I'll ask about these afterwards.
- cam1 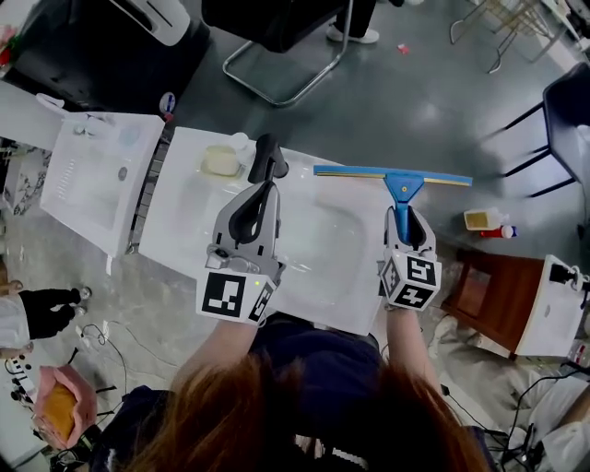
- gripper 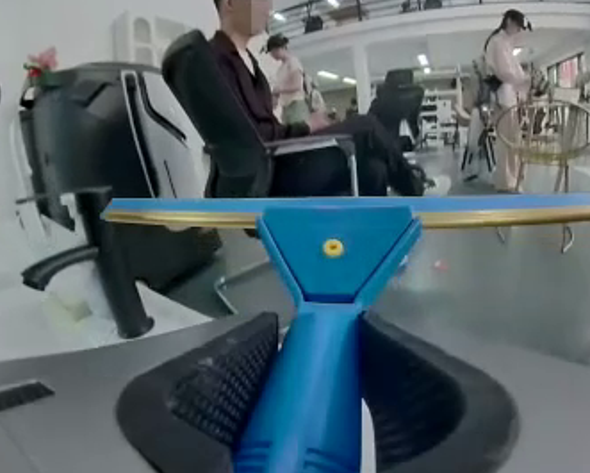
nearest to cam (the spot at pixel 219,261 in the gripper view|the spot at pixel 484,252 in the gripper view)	the spot at pixel 484,252 in the gripper view
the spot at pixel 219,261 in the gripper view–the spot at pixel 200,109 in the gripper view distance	100.0 centimetres
